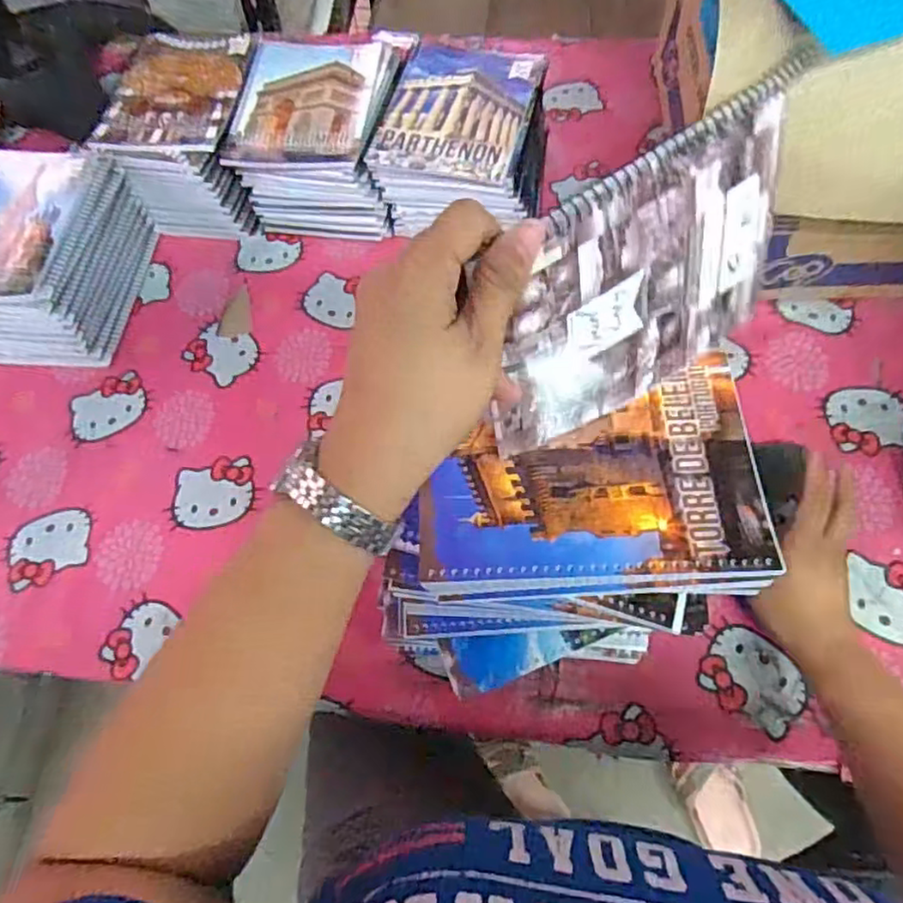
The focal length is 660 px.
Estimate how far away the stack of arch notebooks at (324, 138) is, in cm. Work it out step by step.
Opposite edges: (313, 37), (313, 236)
True span: about 23.6 cm
Apparent span = 236 - 37 = 199 px
Depth = focal length * true span / apparent span = 660 * 23.6 / 199 = 78.3 cm
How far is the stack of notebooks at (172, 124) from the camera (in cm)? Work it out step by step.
Opposite edges: (172, 36), (172, 235)
True span: about 24.2 cm
Apparent span = 235 - 36 = 199 px
Depth = focal length * true span / apparent span = 660 * 24.2 / 199 = 80.3 cm
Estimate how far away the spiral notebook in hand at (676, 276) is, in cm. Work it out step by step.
Opposite edges: (813, 44), (504, 456)
True span: about 27.8 cm
Apparent span = sqrt((813 - 504)^2 + (456 - 44)^2) = 515 px
Depth = focal length * true span / apparent span = 660 * 27.8 / 515 = 35.6 cm
